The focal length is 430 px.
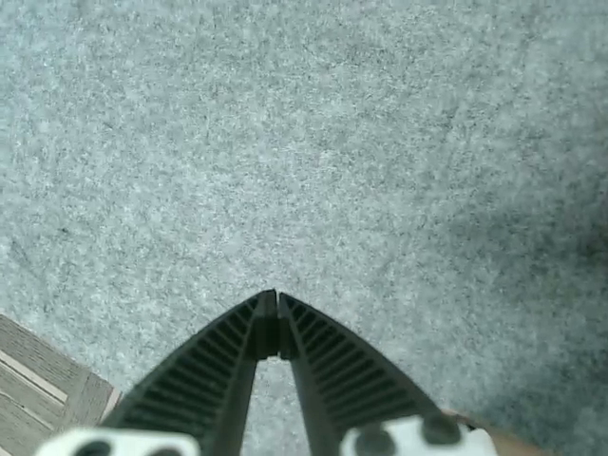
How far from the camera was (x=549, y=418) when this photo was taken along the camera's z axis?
21.6 cm

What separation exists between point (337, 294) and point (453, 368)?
0.072 m

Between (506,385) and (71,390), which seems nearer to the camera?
(506,385)

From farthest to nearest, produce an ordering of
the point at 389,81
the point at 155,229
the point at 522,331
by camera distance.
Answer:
the point at 155,229 > the point at 389,81 > the point at 522,331

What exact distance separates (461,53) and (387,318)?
0.152m

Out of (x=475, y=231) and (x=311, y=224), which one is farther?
(x=311, y=224)

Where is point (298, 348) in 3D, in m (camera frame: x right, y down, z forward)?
(-0.001, 0.029, 0.103)

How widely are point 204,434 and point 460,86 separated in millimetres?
222

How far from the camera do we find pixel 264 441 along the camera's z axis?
0.256m

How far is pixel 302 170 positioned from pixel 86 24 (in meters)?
0.197

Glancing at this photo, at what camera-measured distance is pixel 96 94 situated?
30.3 centimetres

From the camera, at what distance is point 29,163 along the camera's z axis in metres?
0.316

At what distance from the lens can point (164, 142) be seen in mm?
286

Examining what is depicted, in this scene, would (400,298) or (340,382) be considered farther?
(400,298)

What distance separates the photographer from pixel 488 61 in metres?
0.233

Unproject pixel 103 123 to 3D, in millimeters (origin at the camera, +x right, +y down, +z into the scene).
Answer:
(-139, -73, 301)

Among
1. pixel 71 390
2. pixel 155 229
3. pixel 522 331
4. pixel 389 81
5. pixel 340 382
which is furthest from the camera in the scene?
pixel 71 390

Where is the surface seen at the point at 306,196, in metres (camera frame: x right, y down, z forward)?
(0.003, -0.020, 0.257)

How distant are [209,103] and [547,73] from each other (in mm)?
196

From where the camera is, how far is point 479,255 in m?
0.229

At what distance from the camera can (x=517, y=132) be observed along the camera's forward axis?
22.8 cm

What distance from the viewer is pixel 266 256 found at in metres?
0.262

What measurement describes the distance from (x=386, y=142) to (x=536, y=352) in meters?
0.136
